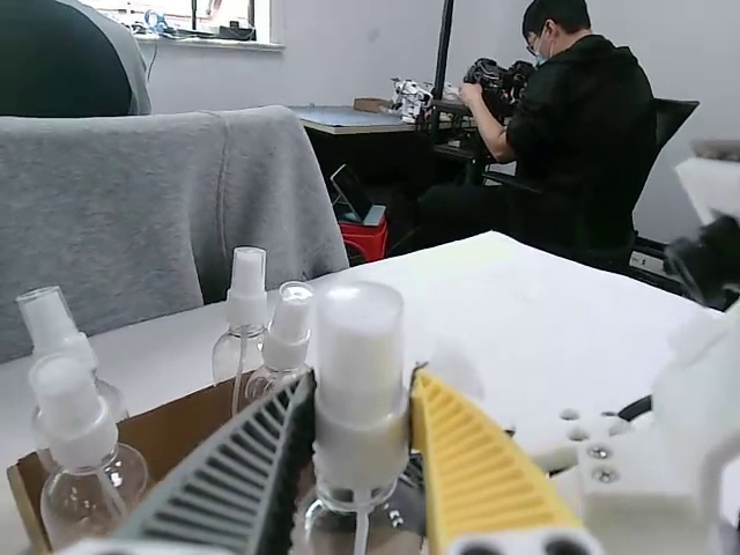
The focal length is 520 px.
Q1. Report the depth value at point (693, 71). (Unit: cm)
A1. About 218.5 centimetres from the camera.

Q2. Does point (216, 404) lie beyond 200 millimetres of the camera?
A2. yes

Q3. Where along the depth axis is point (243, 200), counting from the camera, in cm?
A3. 58.2 centimetres.

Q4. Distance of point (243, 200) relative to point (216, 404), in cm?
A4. Around 28.4 centimetres, point to point.

